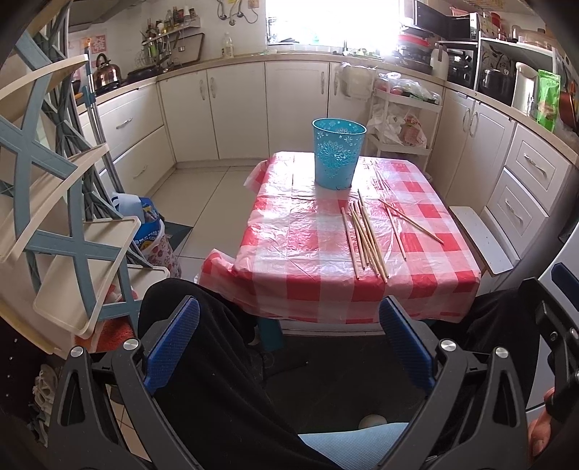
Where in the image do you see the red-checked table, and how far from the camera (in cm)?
(290,253), 39.6 cm

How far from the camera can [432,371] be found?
0.182ft

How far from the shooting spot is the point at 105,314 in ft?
0.818

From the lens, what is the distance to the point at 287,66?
101.3 centimetres

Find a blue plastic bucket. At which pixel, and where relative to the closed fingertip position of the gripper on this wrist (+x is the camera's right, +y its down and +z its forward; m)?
(338,154), offset (0.117, -0.220, 0.347)

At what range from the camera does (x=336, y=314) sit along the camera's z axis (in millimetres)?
394

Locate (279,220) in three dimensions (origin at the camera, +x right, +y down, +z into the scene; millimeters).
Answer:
(-17, -30, 464)

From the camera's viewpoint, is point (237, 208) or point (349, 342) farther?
point (237, 208)

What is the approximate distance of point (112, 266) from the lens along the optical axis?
28.1cm

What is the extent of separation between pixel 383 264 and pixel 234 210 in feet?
3.134

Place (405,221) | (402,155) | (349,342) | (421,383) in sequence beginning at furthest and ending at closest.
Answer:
(402,155), (349,342), (405,221), (421,383)

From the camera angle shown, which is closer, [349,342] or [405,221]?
[405,221]

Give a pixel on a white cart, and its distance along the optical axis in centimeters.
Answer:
(402, 123), 95.1 centimeters

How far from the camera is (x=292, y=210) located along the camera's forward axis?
0.489m

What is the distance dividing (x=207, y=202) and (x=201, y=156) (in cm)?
48.4

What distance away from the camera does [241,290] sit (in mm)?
390

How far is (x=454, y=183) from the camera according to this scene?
1005 millimetres

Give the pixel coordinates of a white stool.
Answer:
(481, 239)

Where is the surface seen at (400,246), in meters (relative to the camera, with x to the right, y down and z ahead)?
(0.226, 0.022, 0.409)

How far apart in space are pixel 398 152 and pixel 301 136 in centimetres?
61.8

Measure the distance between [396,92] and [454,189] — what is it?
25.04 inches
